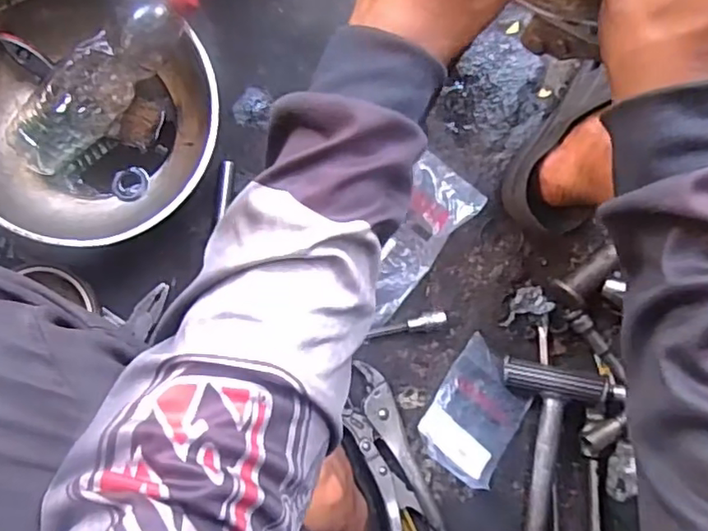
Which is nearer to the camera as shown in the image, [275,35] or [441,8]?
[441,8]

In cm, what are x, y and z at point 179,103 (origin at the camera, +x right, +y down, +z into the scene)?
(-18.1, -16.5, 61.1)

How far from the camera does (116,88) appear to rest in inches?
21.23

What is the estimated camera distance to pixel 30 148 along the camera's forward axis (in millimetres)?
545

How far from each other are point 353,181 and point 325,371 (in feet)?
0.295

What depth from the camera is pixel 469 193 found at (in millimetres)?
683

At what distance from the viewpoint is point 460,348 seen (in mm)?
708

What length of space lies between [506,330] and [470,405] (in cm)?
9.6

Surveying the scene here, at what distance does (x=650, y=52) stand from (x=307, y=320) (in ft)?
0.594

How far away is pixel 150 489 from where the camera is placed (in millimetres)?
247

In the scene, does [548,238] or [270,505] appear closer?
[270,505]

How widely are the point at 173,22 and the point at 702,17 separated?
1.302ft

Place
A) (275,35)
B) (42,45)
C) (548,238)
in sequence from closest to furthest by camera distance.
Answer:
(42,45) < (275,35) < (548,238)

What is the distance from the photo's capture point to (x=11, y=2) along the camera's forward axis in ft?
1.701

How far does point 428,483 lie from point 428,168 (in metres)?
0.331

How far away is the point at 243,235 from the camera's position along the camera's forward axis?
299 millimetres

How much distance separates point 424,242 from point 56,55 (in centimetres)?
42.3

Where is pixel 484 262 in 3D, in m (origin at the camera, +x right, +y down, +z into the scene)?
(0.132, -0.003, 0.710)

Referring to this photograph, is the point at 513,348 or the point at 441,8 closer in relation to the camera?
the point at 441,8

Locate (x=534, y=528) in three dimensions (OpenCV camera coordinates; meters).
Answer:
(0.175, 0.269, 0.684)

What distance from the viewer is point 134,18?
50.1cm

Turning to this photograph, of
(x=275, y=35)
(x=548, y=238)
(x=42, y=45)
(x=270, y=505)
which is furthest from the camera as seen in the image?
(x=548, y=238)

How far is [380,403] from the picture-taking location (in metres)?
0.662
